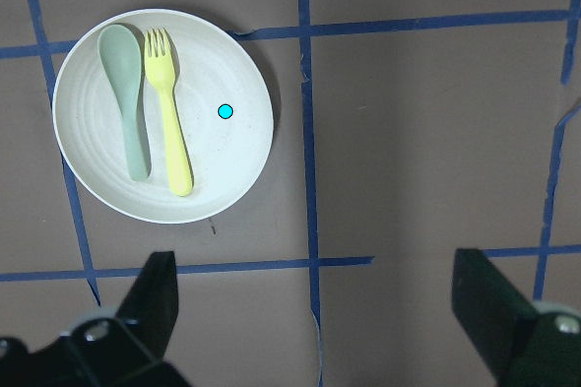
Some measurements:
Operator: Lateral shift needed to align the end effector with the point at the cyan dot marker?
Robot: 7.0 centimeters to the left
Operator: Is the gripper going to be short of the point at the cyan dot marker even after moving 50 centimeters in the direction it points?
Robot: No
